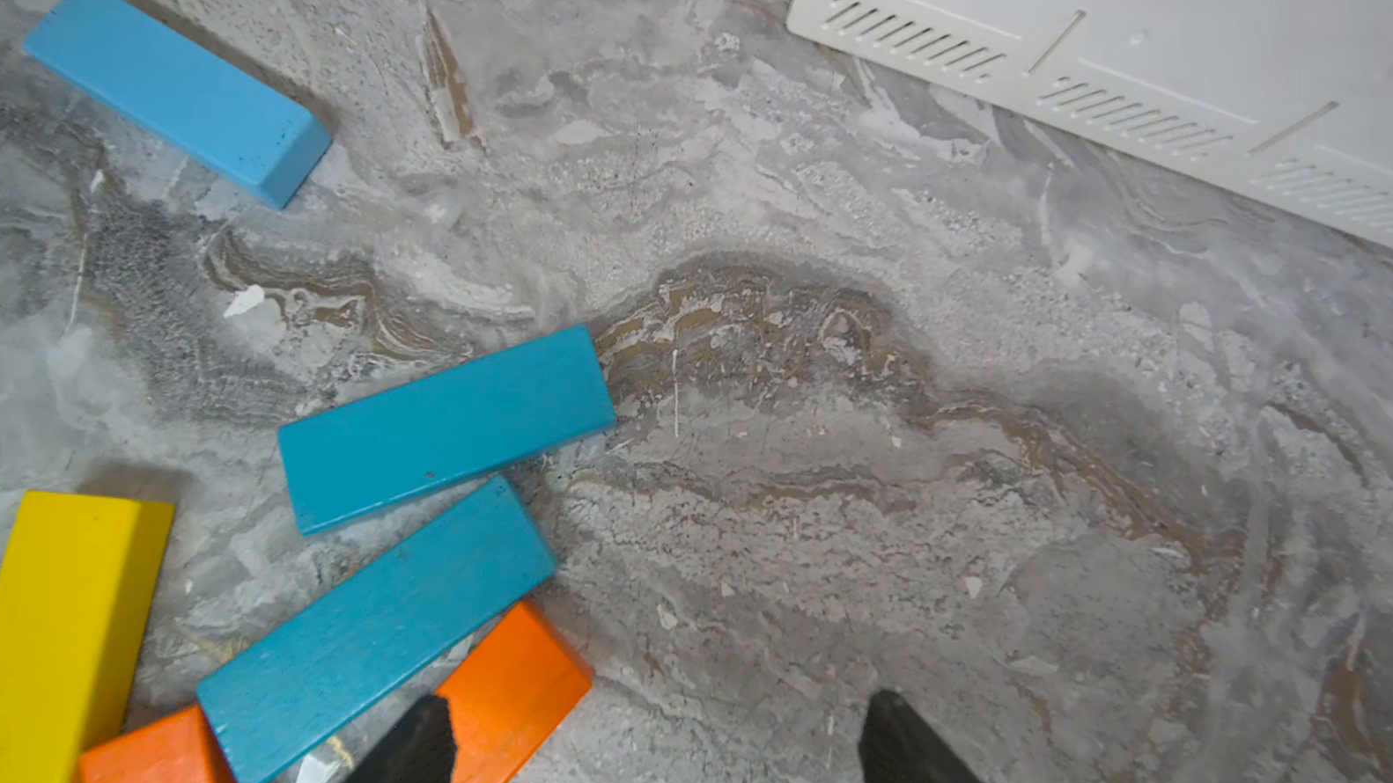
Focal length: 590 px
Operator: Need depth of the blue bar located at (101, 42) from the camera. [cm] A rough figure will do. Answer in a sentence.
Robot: By my estimate, the blue bar located at (101, 42) is 18 cm from the camera.
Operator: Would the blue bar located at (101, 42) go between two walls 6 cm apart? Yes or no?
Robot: Yes
